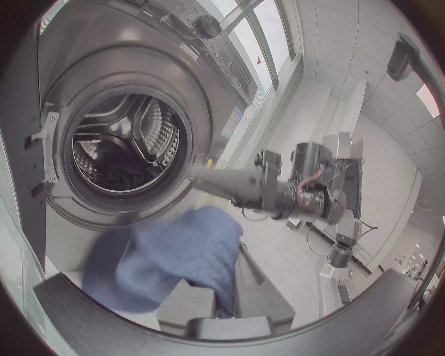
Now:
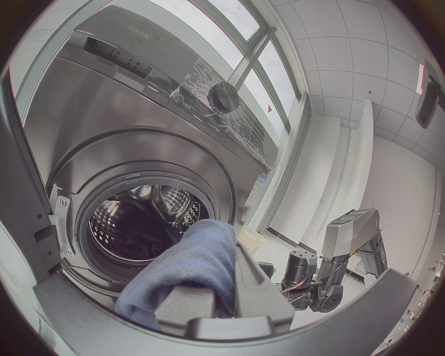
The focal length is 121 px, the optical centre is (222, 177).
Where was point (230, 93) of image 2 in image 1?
[213, 23]
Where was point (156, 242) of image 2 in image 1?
[137, 174]
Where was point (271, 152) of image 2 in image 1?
[249, 86]
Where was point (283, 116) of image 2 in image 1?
[272, 71]
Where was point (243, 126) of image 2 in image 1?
[222, 54]
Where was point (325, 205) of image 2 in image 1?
hidden
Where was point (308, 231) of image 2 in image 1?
hidden
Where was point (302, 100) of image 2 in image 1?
[295, 60]
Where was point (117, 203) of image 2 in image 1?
[98, 143]
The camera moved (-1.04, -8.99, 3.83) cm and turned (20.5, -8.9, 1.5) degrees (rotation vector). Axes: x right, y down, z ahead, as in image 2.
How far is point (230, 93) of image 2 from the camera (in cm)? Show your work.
Same point in image 1: (213, 23)
Lens distortion: too large to triangulate
Estimated depth ≈ 19.9 cm
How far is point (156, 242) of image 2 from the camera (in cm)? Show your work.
Same point in image 1: (137, 174)
Lens distortion: too large to triangulate
Estimated depth ≈ 36.1 cm
